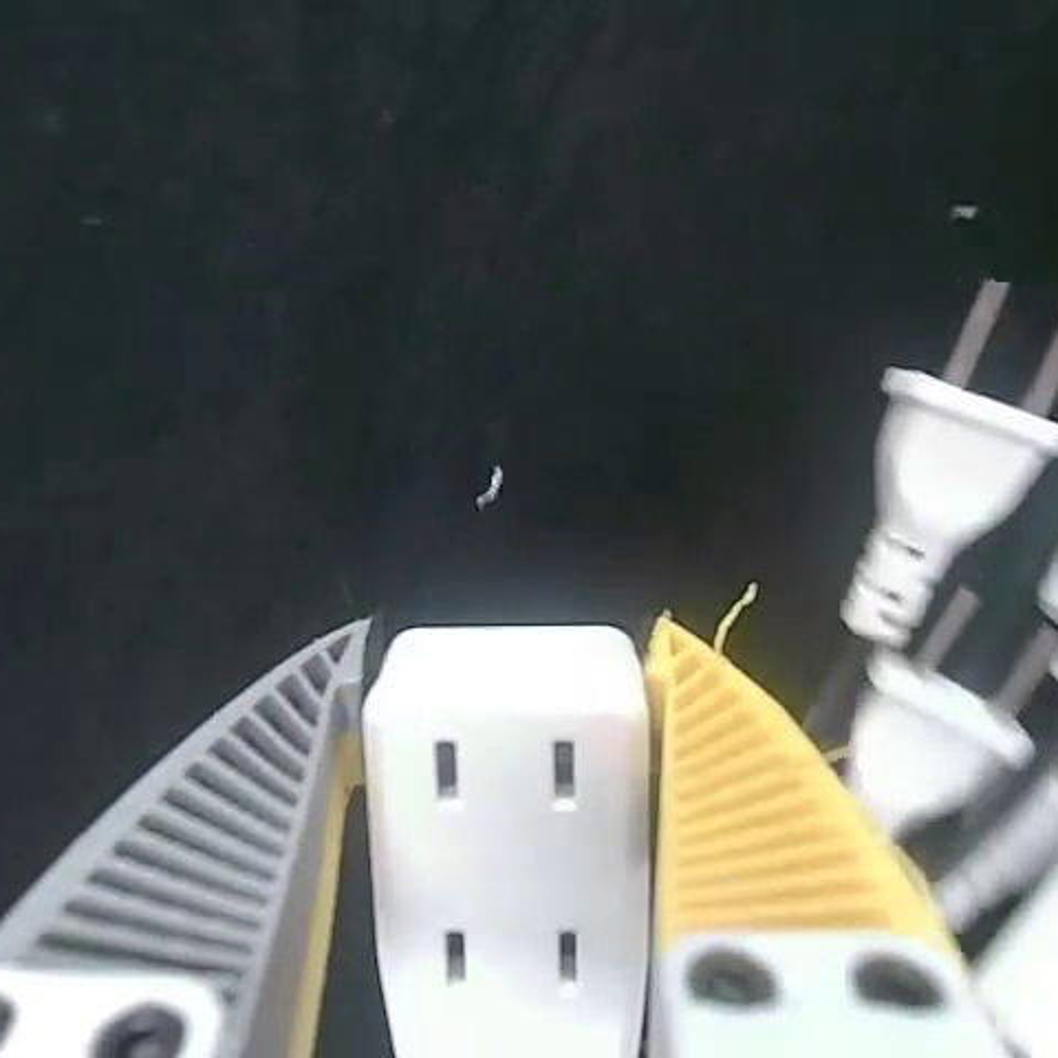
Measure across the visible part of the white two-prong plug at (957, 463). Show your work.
Actual size ≈ 2.2 cm
Edges: (891, 407), (1010, 508)
Size in the image = √((1010 - 891)² + (508 - 407)²) = 156 px
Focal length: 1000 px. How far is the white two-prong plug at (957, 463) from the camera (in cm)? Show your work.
Depth = focal length · actual size / size in the image = 1000 · 2.2 / 156 = 14.1 cm
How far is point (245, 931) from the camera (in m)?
0.082
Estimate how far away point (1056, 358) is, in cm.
13.8
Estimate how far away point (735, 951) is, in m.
0.076
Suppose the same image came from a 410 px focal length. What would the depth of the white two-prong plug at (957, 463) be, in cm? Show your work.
Depth = focal length · actual size / size in the image = 410 · 2.2 / 156 = 5.8 cm
